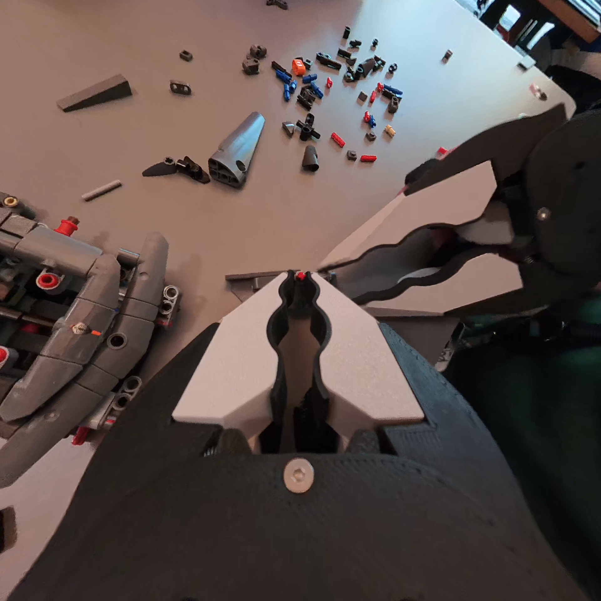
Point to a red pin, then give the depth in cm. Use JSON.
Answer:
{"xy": [300, 276], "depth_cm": 14.3}

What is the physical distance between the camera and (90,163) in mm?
166

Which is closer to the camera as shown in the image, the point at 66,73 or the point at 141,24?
the point at 66,73

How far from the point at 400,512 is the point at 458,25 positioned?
2.088 ft

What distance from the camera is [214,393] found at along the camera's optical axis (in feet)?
0.227

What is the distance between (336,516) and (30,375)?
0.373ft

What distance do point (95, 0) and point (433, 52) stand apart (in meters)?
0.393

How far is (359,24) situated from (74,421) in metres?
0.484

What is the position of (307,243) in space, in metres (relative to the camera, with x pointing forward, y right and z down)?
(0.189, 0.005, -0.043)

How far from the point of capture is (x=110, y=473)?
5.3 centimetres

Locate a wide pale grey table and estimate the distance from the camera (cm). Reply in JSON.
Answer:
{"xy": [97, 32], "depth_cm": 20.4}

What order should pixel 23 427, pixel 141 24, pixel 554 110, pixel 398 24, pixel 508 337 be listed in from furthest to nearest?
pixel 398 24
pixel 141 24
pixel 508 337
pixel 554 110
pixel 23 427

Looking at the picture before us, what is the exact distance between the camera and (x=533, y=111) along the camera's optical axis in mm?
366

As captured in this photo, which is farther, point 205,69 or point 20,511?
point 205,69

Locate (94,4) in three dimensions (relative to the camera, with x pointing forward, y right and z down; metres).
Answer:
(0.214, -0.175, -0.251)

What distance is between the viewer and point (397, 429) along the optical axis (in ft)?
0.200

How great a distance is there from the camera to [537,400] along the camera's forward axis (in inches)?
5.40

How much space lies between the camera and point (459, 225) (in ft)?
0.434

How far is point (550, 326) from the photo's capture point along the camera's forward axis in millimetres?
160
